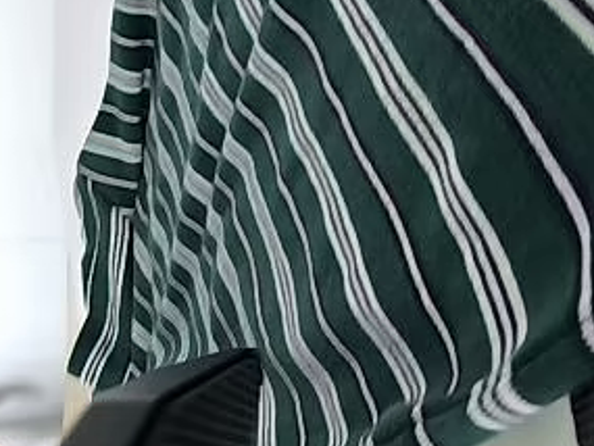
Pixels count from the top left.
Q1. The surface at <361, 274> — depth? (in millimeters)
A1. 141

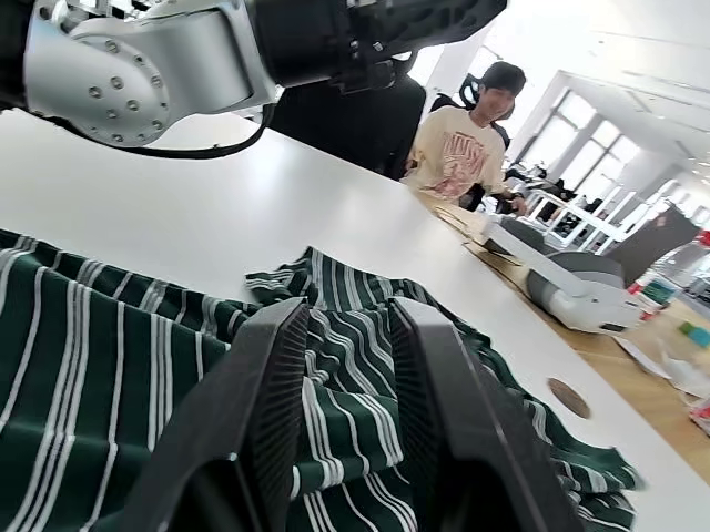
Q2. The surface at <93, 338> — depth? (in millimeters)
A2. 174

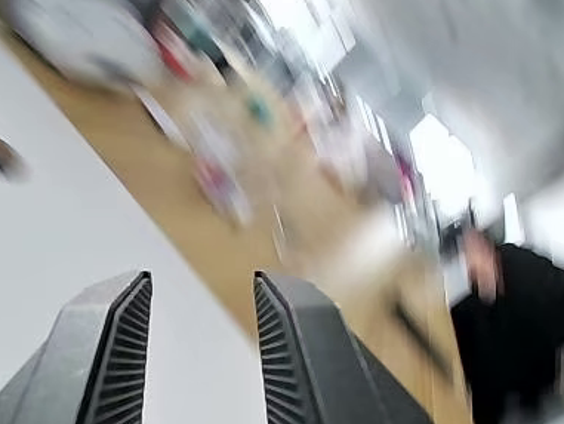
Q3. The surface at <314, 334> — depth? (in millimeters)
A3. 70

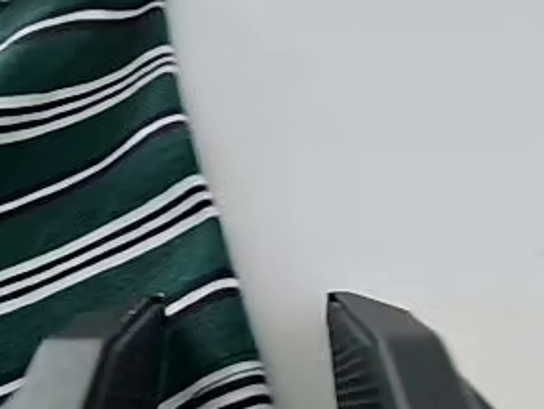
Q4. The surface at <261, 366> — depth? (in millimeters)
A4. 95

